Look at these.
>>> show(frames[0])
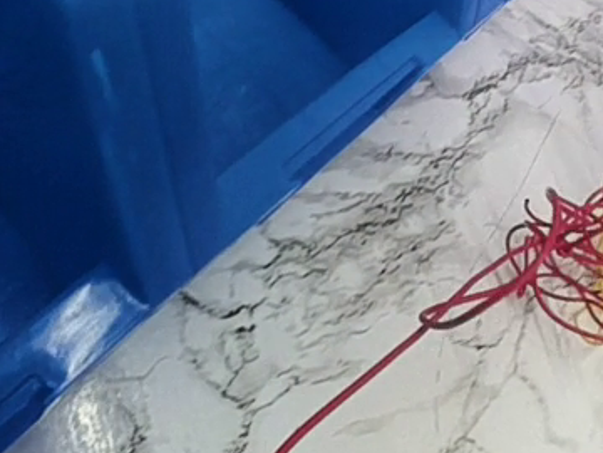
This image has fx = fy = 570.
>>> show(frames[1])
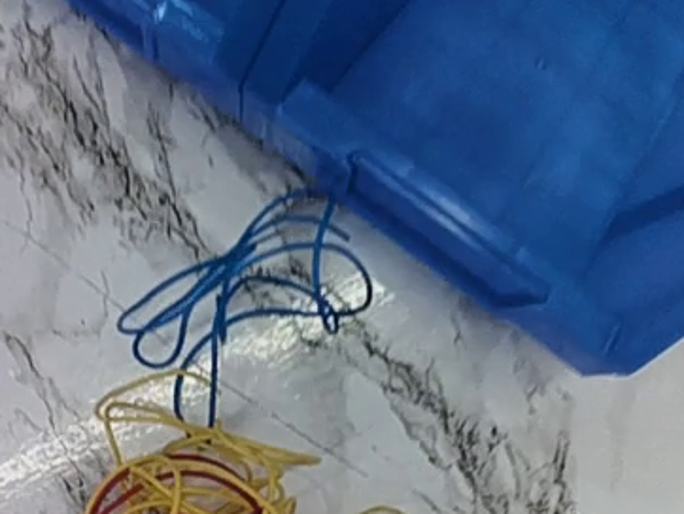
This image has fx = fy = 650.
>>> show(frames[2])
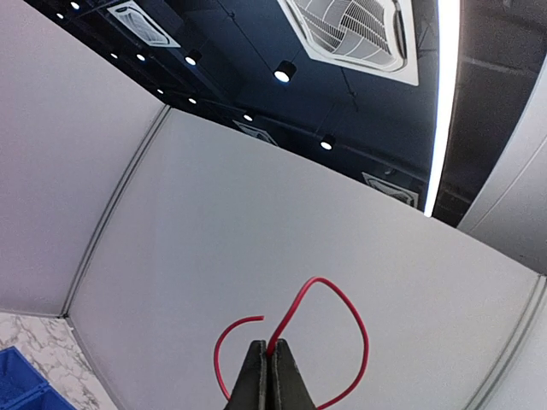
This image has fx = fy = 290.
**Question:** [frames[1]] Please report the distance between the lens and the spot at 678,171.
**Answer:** Approximately 22.4 cm

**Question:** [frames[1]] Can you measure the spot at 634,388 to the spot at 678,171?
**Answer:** Approximately 9.2 cm

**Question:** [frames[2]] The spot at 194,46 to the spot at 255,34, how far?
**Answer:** Approximately 97.2 cm

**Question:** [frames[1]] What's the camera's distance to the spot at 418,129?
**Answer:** Approximately 25.3 cm

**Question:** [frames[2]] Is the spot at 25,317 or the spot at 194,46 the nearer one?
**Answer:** The spot at 25,317

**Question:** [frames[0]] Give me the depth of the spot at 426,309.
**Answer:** Approximately 21.7 cm

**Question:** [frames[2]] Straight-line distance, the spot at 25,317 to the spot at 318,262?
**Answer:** Approximately 103.7 cm

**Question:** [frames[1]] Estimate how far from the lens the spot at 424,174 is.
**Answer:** Approximately 19.4 cm

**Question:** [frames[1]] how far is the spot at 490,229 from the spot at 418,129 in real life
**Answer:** Approximately 7.4 cm

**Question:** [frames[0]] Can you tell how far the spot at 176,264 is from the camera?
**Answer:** Approximately 11.1 cm

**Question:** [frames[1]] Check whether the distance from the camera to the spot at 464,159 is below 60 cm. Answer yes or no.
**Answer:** Yes

